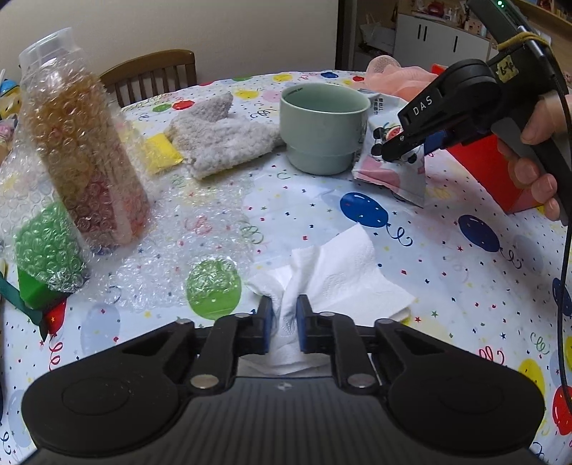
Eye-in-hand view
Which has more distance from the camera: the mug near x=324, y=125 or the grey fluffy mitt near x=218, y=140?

the grey fluffy mitt

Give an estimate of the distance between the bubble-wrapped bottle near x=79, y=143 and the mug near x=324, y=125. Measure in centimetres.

18.3 centimetres

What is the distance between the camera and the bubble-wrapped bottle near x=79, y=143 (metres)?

0.129 metres

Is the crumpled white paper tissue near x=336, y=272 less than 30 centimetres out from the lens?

yes

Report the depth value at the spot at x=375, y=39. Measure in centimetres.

209.5 centimetres

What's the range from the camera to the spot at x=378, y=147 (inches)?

8.8 inches

